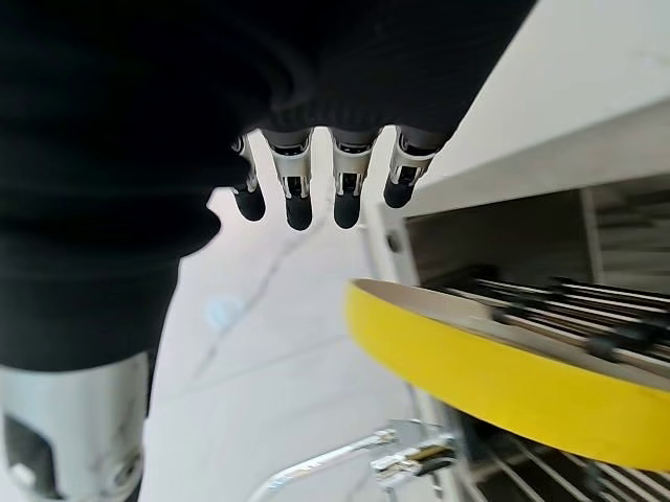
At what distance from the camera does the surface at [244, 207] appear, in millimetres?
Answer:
158 millimetres
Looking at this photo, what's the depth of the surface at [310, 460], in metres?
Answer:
0.508 metres
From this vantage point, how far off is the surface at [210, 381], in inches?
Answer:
18.6 inches
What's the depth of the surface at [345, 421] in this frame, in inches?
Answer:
19.9 inches
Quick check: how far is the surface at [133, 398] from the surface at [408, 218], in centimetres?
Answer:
35.2 centimetres
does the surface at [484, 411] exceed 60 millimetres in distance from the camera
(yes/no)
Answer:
yes
